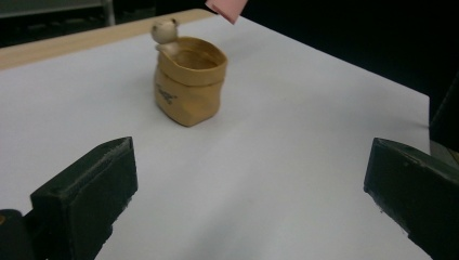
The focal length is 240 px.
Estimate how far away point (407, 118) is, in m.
0.399
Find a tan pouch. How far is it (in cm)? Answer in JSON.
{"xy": [189, 73], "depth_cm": 22.9}
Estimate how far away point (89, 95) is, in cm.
28.5
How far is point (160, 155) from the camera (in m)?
0.243
